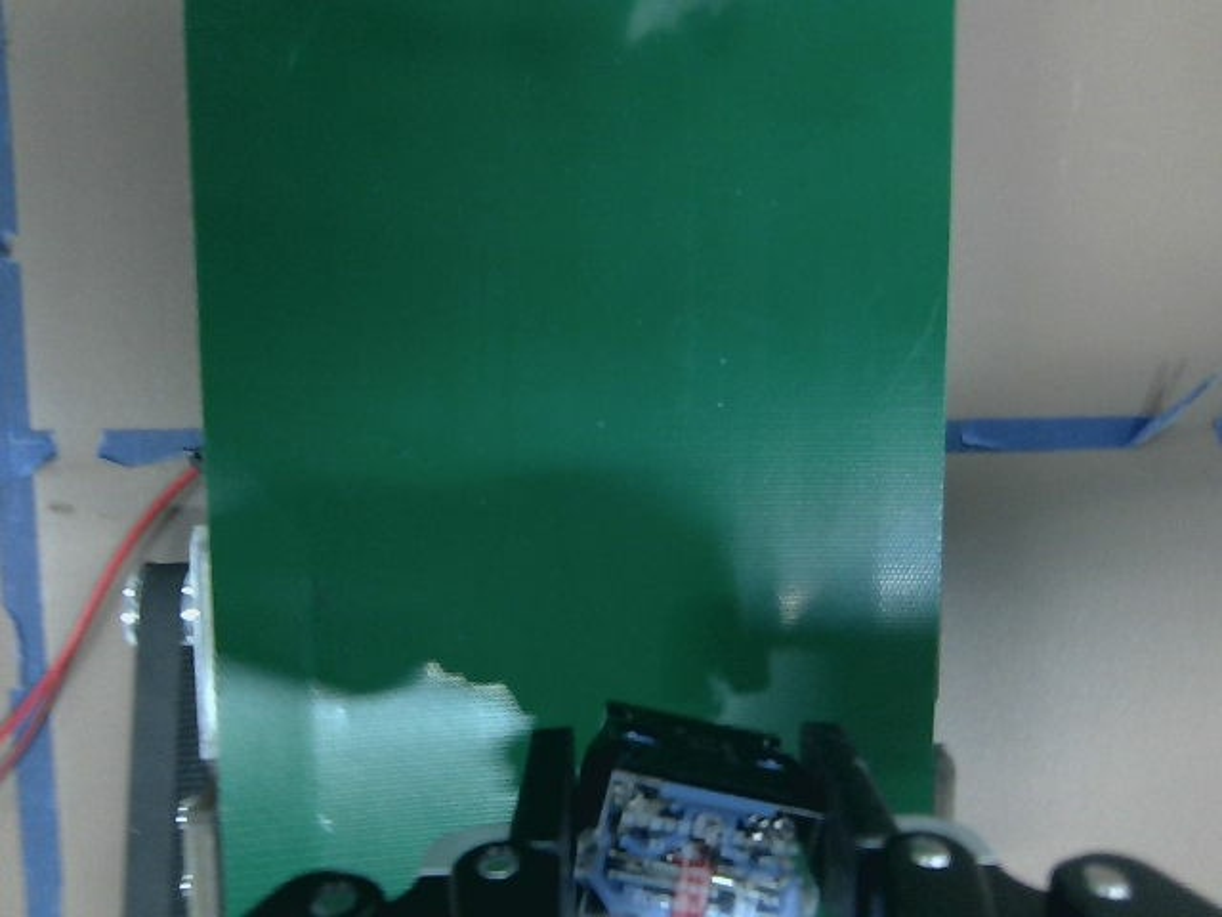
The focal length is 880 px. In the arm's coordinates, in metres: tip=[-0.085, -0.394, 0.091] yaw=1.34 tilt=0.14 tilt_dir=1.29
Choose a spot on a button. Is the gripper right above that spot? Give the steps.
Button: pixel (697, 843)
Where the gripper would land: (684, 779)
Gap right in the image ≈ -0.002 m
Gap up in the image ≈ 0.001 m
Image right, in the arm's axes = (cos(yaw), sin(yaw)) = (cos(1.34), sin(1.34)) = (0.229, 0.973)
Image up, in the arm's axes = (-sin(yaw), cos(yaw)) = (-0.973, 0.229)
Move = gap right × image right + gap up × image up = -0.002 × (0.229, 0.973) + 0.001 × (-0.973, 0.229) = (-0.001, -0.002) m
Target = tip + move = (-0.085, -0.394) + (-0.001, -0.002) = (-0.086, -0.396) m
Length of the move = √((-0.001)² + (-0.002)²) = 0.002 m
Lined up (within 0.02 m)? 0.002 < 0.02, so yes
